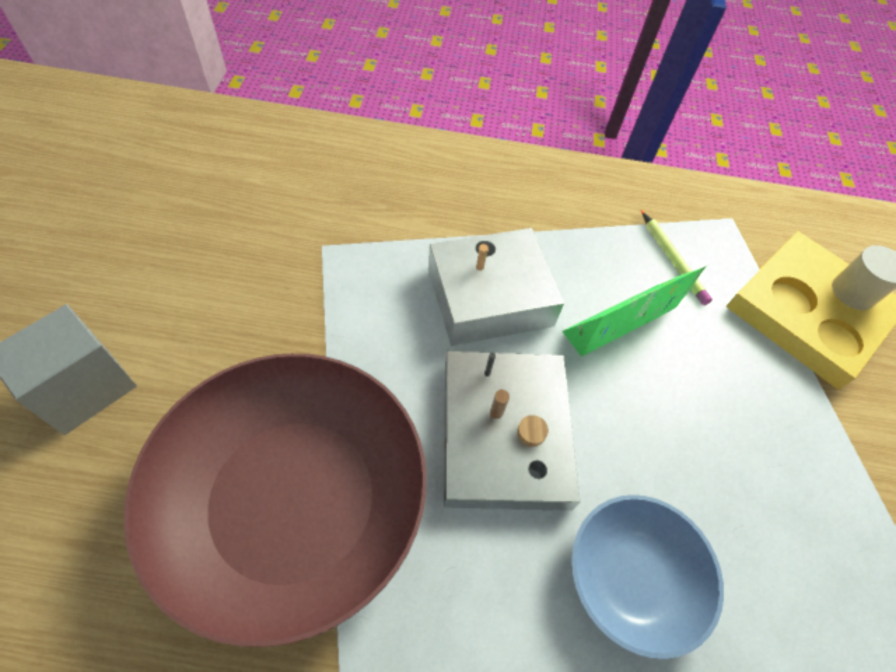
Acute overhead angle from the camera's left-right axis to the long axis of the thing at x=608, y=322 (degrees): 30
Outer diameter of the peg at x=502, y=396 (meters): 0.010
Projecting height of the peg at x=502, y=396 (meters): 0.028
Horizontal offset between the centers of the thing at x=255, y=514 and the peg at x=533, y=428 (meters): 0.174
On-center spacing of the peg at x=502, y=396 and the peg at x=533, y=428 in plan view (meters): 0.029
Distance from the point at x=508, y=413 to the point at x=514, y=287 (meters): 0.106
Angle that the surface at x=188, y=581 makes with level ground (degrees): 39
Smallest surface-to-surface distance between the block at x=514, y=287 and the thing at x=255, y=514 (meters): 0.080
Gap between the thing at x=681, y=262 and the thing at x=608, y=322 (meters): 0.021
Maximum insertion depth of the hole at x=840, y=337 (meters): 0.006
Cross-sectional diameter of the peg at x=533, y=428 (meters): 0.022
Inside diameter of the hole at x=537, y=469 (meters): 0.014
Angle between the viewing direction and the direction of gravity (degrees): 32
